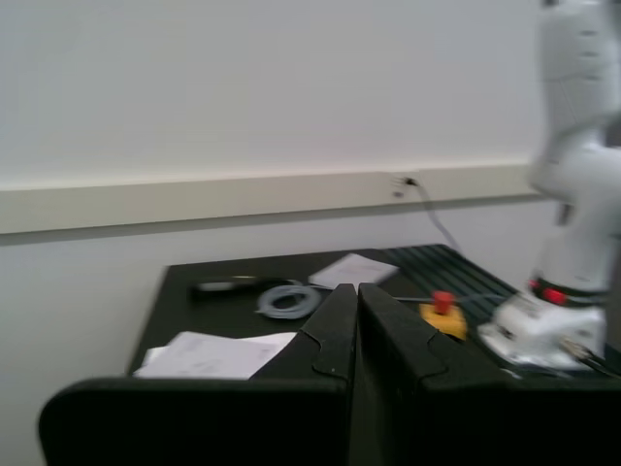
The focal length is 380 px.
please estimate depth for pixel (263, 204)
About 1179 mm.
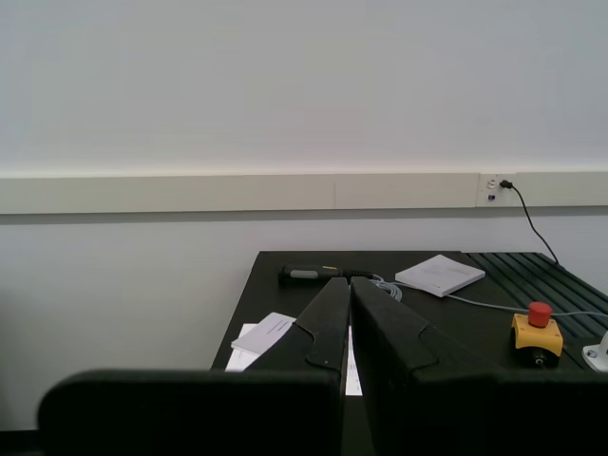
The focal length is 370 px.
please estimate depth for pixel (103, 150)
About 1144 mm.
